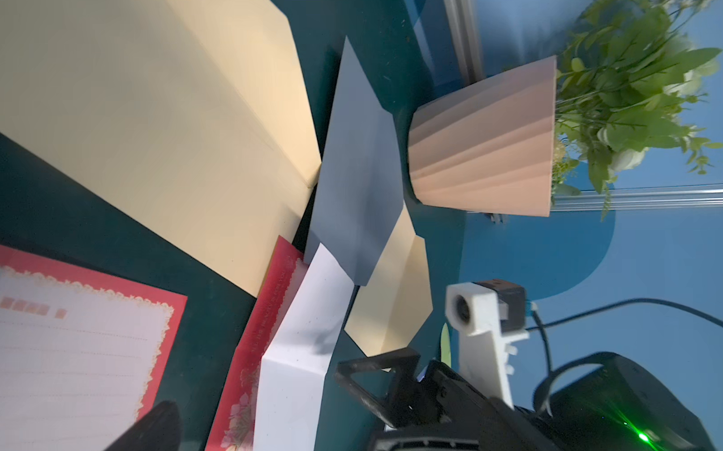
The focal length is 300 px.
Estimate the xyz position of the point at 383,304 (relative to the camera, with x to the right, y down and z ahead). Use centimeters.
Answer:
(2.7, 10.3, 41.9)

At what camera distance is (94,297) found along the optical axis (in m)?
0.132

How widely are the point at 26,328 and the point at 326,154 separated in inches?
9.06

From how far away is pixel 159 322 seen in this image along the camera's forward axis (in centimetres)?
15.9

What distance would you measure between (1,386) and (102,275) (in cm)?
5.2

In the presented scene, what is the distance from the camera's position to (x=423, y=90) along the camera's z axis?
20.87 inches

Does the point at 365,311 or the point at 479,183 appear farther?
the point at 479,183

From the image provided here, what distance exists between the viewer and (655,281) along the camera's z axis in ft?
2.213

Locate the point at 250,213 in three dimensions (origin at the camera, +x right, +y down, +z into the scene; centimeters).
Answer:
(-8.3, -0.8, 21.3)

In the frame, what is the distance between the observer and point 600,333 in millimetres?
678

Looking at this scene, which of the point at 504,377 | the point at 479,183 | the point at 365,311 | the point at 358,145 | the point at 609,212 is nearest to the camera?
the point at 504,377

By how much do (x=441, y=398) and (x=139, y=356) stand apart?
220 mm

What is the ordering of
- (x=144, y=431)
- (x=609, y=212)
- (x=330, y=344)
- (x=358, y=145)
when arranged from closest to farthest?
(x=144, y=431) < (x=330, y=344) < (x=358, y=145) < (x=609, y=212)

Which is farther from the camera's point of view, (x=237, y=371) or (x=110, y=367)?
(x=237, y=371)

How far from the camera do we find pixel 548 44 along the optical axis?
470mm

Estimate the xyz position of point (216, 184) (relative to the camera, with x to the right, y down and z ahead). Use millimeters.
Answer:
(-96, -25, 187)

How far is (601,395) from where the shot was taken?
22.8 centimetres

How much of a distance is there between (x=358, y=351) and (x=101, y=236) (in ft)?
0.960

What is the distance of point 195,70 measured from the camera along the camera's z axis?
6.72 inches

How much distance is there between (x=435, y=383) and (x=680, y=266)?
694 millimetres

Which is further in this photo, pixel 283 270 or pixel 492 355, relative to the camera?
pixel 283 270

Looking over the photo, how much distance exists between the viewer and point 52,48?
117 millimetres

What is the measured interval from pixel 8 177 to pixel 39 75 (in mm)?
42
